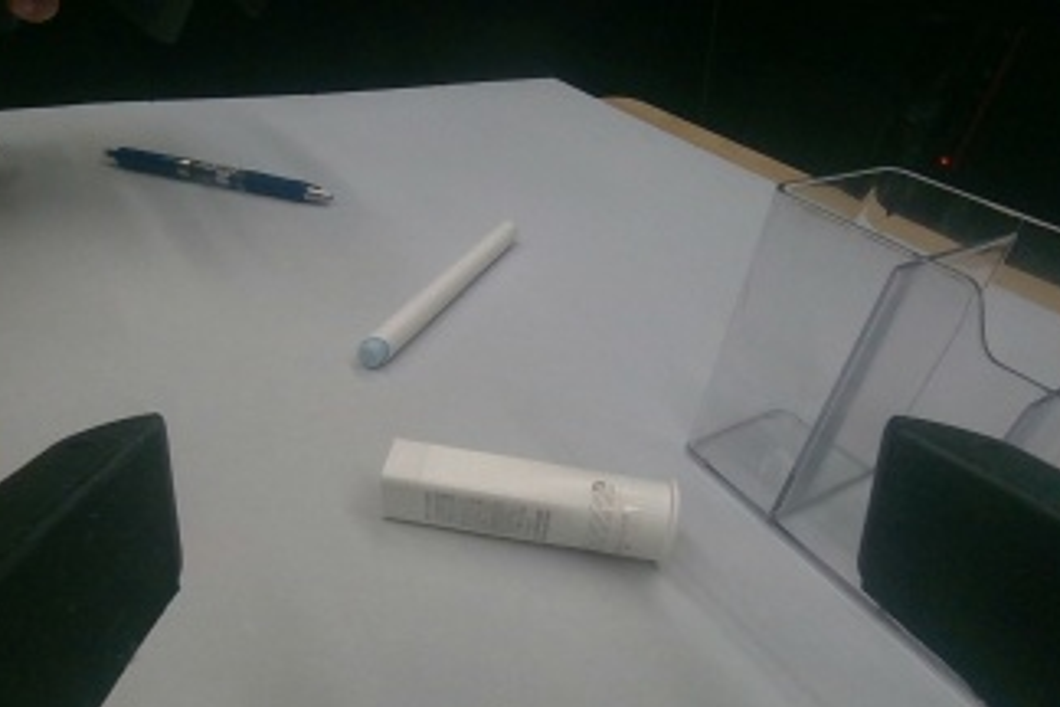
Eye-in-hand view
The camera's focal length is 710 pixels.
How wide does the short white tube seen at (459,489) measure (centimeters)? 2.3 cm
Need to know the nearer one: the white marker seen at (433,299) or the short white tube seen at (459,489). the short white tube
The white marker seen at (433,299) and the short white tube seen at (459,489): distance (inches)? 5.1 in
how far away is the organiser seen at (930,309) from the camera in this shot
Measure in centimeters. 17.3 cm
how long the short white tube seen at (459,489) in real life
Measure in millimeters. 86 mm
